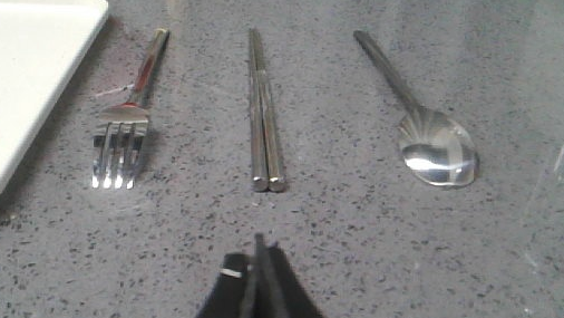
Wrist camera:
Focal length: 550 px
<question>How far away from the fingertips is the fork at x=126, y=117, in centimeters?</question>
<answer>16.1</answer>
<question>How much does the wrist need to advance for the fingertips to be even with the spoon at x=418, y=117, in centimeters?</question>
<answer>18.2</answer>
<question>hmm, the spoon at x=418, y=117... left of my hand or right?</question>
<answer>right</answer>
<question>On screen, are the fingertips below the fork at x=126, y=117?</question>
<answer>yes</answer>
